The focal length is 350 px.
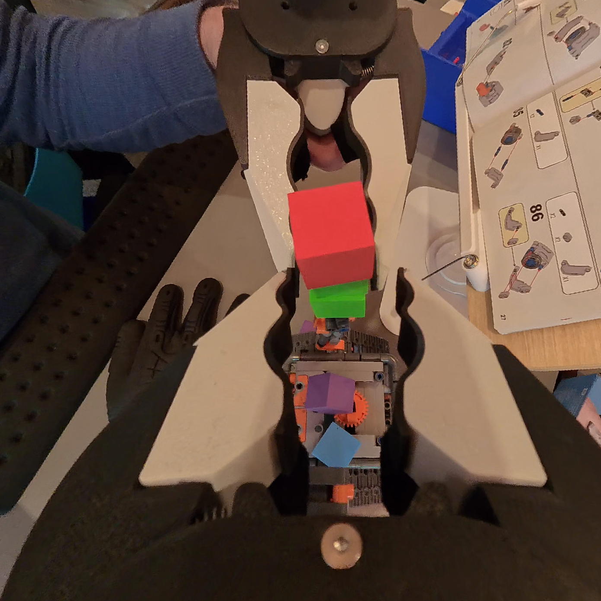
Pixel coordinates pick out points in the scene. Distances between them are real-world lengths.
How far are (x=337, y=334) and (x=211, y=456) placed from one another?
7.58 inches

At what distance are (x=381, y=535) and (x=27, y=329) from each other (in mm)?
470

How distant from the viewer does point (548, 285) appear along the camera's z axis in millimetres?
204

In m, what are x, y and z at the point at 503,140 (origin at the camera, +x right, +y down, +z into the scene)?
(0.160, -0.125, 0.255)

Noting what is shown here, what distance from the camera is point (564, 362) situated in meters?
0.19

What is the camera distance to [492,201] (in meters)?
0.25

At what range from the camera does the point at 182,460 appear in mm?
67

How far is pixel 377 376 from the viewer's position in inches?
10.98

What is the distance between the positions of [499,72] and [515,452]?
0.33 metres

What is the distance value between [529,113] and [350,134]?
0.18 m

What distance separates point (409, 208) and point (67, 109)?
1.240ft

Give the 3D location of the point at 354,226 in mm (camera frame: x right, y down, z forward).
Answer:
(18, -24, 112)

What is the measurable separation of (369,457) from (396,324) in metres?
0.19

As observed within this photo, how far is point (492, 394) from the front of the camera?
73 millimetres

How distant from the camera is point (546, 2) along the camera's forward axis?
0.28m

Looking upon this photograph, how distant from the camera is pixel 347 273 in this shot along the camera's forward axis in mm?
126

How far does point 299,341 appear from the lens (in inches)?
13.80

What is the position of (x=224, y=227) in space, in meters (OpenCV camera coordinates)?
(-0.096, -0.096, 0.478)
